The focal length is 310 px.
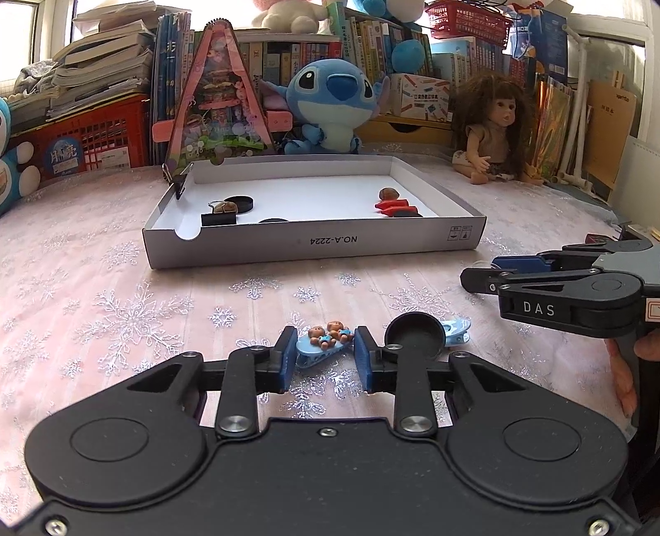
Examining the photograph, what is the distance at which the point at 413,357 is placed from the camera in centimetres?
9.6

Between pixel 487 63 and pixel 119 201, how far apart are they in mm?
812

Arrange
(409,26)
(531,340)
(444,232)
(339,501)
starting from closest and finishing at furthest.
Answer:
(339,501) < (531,340) < (444,232) < (409,26)

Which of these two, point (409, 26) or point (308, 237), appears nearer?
point (308, 237)

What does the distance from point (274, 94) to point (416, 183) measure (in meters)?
0.29

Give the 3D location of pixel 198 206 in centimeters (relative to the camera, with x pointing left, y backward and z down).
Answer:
(15.0, -32.4, -6.9)

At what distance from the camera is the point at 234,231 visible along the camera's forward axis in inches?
8.53

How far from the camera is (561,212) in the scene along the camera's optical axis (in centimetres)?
42.6

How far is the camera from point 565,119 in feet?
1.94

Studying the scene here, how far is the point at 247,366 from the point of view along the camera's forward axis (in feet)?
0.29

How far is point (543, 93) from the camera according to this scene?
0.56 metres

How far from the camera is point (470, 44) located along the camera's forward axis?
1.691 ft

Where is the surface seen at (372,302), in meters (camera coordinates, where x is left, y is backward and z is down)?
(-0.029, -0.209, 0.024)

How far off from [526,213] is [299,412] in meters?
0.44

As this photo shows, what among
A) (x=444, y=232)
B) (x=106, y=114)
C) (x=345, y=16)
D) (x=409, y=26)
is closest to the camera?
(x=444, y=232)

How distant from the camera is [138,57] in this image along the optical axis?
35.5 cm

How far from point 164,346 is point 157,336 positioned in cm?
1.1

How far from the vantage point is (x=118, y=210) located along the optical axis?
0.31 metres

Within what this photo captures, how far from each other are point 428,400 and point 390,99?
0.64 m

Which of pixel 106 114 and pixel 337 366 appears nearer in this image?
pixel 337 366

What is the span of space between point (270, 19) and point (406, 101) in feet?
1.08

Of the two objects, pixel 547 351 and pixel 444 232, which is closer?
pixel 547 351

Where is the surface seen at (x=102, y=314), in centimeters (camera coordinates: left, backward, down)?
(15.8, -17.0, 3.4)
